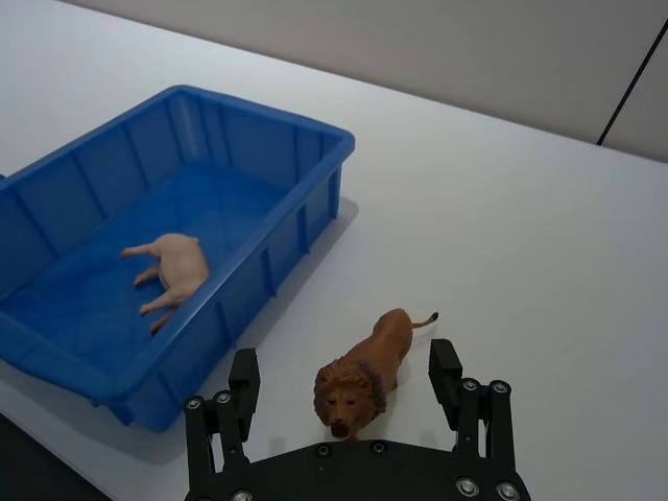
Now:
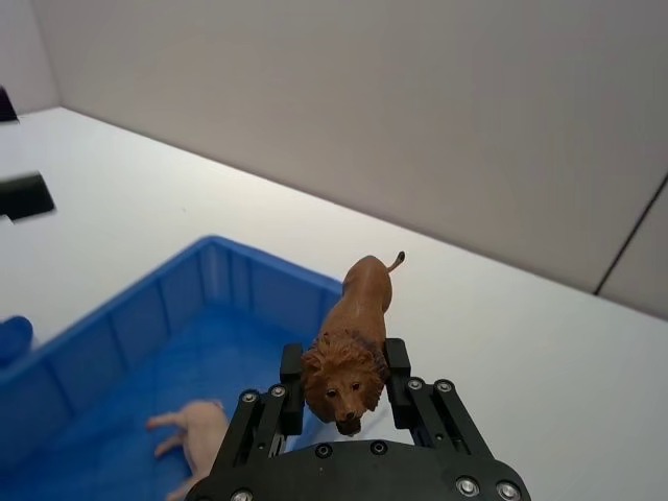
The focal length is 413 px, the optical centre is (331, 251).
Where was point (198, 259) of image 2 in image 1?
[168, 110]
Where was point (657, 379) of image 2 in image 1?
[650, 215]
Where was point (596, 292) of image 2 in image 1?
[598, 143]
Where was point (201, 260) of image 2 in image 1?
[172, 112]
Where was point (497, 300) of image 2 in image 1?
[489, 152]
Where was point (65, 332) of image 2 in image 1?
[29, 167]
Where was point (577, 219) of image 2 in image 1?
[580, 57]
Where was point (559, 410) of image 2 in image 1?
[543, 243]
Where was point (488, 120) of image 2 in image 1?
out of view
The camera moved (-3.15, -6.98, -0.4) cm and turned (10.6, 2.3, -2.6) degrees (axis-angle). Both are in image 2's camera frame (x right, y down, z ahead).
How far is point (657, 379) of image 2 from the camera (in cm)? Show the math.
Match in image 1: (650, 215)
Lens distortion: small
Corrected for the turn = (650, 215) rotated by (-10.6, -2.3, 2.6) degrees = (625, 305)
Parallax in y = 305 - 379 = -74 px
Pixels from centre = 305 - 251 = 54 px
Depth = (focal length · move down - pixels from centre · move ahead) / parallax = (413 · (-6.98) - 54 · (-0.4)) / (-74) = (-2882.74 - (-21.6)) / (-74) = -2861.14 / (-74) = 38.7 cm
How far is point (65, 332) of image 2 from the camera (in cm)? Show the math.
Match in image 1: (29, 167)
Lens distortion: small
Corrected for the turn = (29, 167) rotated by (-10.6, -2.3, 2.6) degrees = (13, 229)
Parallax in y = 229 - 332 = -103 px
Pixels from centre = 229 - 251 = -22 px
Depth = (focal length · move down - pixels from centre · move ahead) / parallax = (413 · (-6.98) - (-22) · (-0.4)) / (-103) = (-2882.74 - 8.8) / (-103) = -2891.54 / (-103) = 28.1 cm
